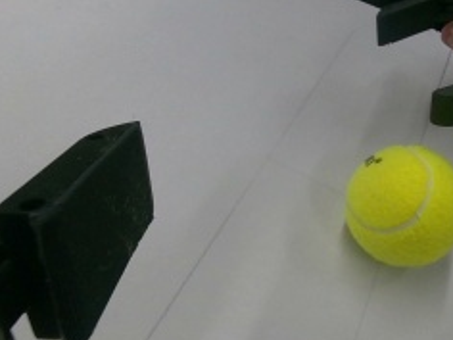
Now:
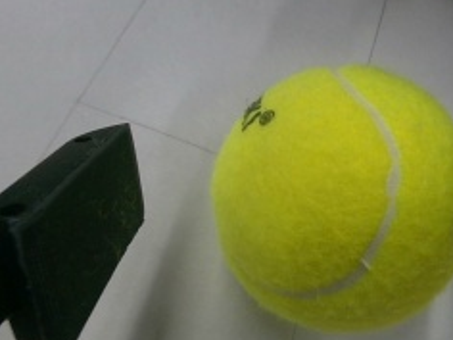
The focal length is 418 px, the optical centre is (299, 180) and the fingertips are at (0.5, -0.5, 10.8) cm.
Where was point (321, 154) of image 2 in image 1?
[401, 172]
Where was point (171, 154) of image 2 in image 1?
[313, 189]
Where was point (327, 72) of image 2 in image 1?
[403, 146]
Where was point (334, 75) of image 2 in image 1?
[406, 147]
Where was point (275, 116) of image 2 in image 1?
[382, 159]
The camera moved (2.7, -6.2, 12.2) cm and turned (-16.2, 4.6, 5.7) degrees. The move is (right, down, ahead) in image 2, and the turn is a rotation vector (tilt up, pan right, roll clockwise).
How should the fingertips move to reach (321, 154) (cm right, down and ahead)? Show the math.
Same point in image 1: (401, 172)
Lens distortion: small
Corrected for the turn = (401, 172) rotated by (16.2, -4.6, -5.7) degrees = (363, 42)
Parallax in y = 42 - 154 = -112 px
Pixels from centre = 42 - 180 = -138 px
Depth = (focal length · move down - pixels from centre · move ahead) / parallax = (418 · (-6.2) - (-138) · 12.2) / (-112) = (-2591.6 - (-1683.6)) / (-112) = -908 / (-112) = 8.1 cm
Right of the camera = (x - centre x) · depth / focal length = (321 - 299) · 8.1 / 418 = 0.4 cm
Down from the camera = (y - centre y) · depth / focal length = (154 - 180) · 8.1 / 418 = -0.5 cm
Offset = (right, down, depth) - fingertips = (0.4, -0.5, 8.1) - (0.5, -0.5, 10.8) = (-0.1, 0.0, -2.7) cm
Would the fingertips close on that exact spot? maybe
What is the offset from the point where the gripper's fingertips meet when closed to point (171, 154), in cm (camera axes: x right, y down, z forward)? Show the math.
Same point in image 1: (313, 189)
Lens distortion: small
Corrected for the turn = (313, 189) rotated by (16.2, -4.6, -5.7) degrees = (274, 69)
Parallax in x = 274 - 171 = 103 px
Pixels from centre = 274 - 299 = -25 px
Depth = (focal length · move right - pixels from centre · move ahead) / parallax = (418 · 2.7 - (-25) · 12.2) / 103 = (1128.6 - (-305)) / 103 = 1433.6 / 103 = 13.9 cm
Right of the camera = (x - centre x) · depth / focal length = (171 - 299) · 13.9 / 418 = -4.3 cm
Down from the camera = (y - centre y) · depth / focal length = (154 - 180) · 13.9 / 418 = -0.9 cm
Offset = (right, down, depth) - fingertips = (-4.3, -0.9, 13.9) - (0.5, -0.5, 10.8) = (-4.8, -0.4, 3.1) cm
Would the fingertips close on that exact spot? no
